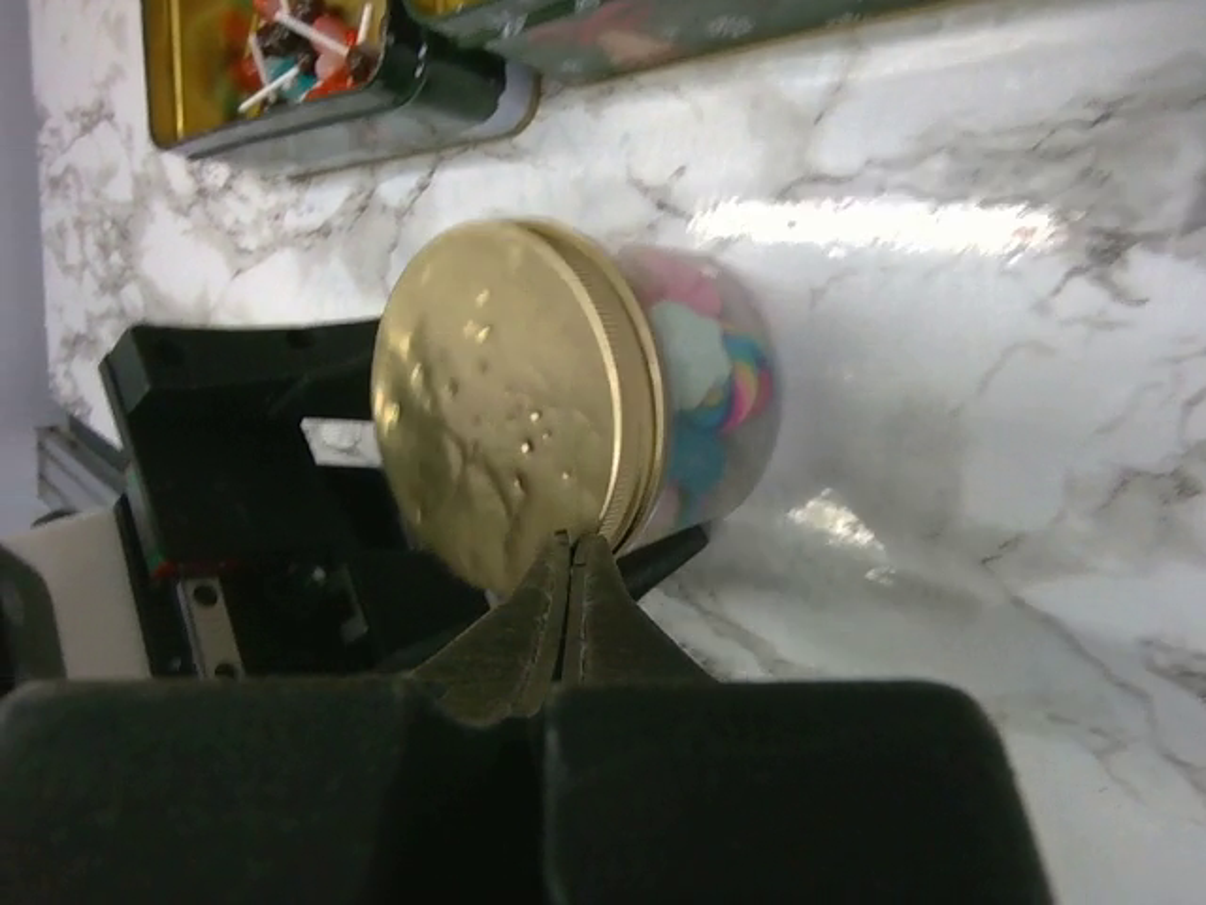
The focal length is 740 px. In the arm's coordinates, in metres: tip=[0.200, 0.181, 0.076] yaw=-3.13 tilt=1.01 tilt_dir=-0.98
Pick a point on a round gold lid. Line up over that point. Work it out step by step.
Round gold lid: pixel (517, 413)
Where the gripper would land: (745, 512)
Error right in the picture ≈ -0.016 m
Error up in the picture ≈ 0.027 m
Picture right, in the arm's axes = (cos(yaw), sin(yaw)) = (cos(-3.13), sin(-3.13)) = (-1.000, -0.012)
Picture up, in the arm's axes = (-sin(yaw), cos(yaw)) = (0.012, -1.000)
Move = error right * picture right + error up * picture up = -0.016 * (-1.000, -0.012) + 0.027 * (0.012, -1.000) = (0.016, -0.027) m
New position = tip + move = (0.200, 0.181) + (0.016, -0.027) = (0.216, 0.154) m
Distance to move = sqrt(0.016^2 + (-0.027)^2) = 0.031 m
Lined up before moving (within 0.02 m)? 0.031 >= 0.02, so no
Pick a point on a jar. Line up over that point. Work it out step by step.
Jar: pixel (575, 387)
Where the gripper would land: (745, 512)
Error right in the picture ≈ 0.001 m
Error up in the picture ≈ 0.033 m
Picture right, in the arm's axes = (cos(yaw), sin(yaw)) = (cos(-3.13), sin(-3.13)) = (-1.000, -0.012)
Picture up, in the arm's axes = (-sin(yaw), cos(yaw)) = (0.012, -1.000)
Move = error right * picture right + error up * picture up = 0.001 * (-1.000, -0.012) + 0.033 * (0.012, -1.000) = (-0.001, -0.033) m
New position = tip + move = (0.200, 0.181) + (-0.001, -0.033) = (0.199, 0.148) m
Distance to move = sqrt((-0.001)^2 + (-0.033)^2) = 0.033 m
Lined up before moving (within 0.02 m)? 0.033 >= 0.02, so no
